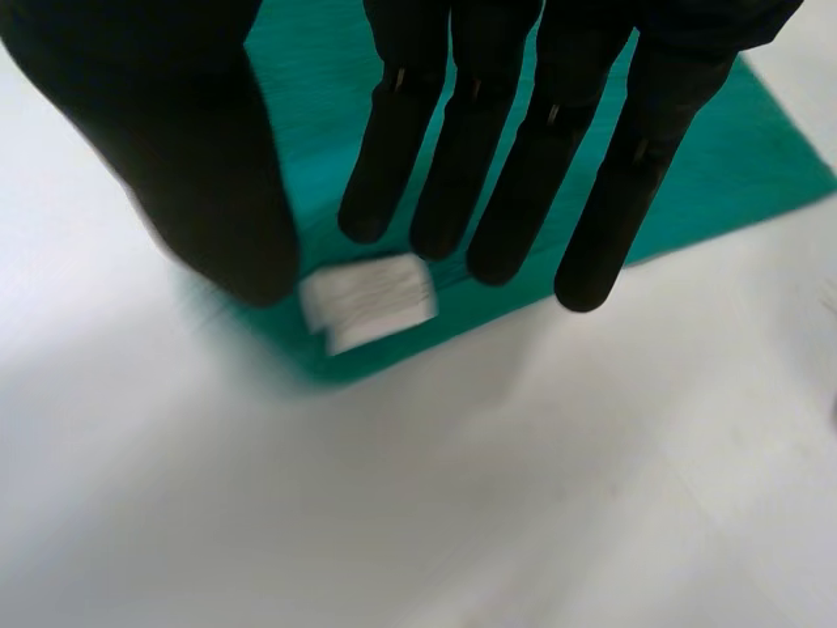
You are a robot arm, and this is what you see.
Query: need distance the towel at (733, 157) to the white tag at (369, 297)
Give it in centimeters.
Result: about 25 centimeters
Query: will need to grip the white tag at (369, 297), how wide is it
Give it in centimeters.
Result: about 3 centimeters
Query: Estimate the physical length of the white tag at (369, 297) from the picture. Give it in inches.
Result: about 2 inches
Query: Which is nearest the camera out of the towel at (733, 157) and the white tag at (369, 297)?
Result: the white tag
